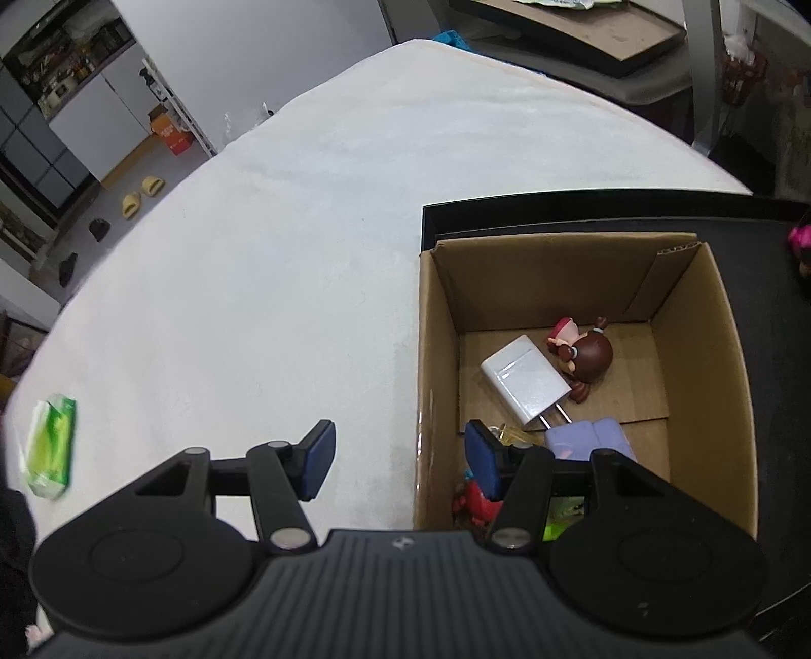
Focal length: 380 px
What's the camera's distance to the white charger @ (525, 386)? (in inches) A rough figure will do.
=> Close to 8 in.
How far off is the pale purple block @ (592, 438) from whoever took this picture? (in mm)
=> 164 mm or so.
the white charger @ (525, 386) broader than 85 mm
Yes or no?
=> no
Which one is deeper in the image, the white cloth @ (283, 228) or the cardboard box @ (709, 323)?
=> My answer is the white cloth.
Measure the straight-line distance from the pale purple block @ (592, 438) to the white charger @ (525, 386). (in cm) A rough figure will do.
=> My estimate is 5 cm.
